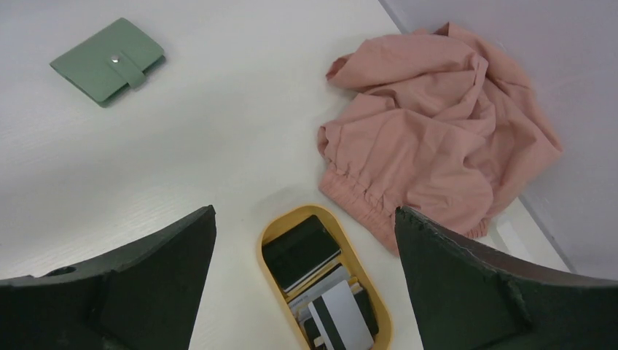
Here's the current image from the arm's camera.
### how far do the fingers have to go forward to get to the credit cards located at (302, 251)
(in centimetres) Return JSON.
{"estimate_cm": 8.4}

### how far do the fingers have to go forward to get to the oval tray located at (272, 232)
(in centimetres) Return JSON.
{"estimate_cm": 10.3}

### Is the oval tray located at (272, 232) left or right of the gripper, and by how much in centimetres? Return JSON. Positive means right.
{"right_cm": -4.0}

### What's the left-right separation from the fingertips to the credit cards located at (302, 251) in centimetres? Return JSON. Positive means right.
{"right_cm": -0.4}

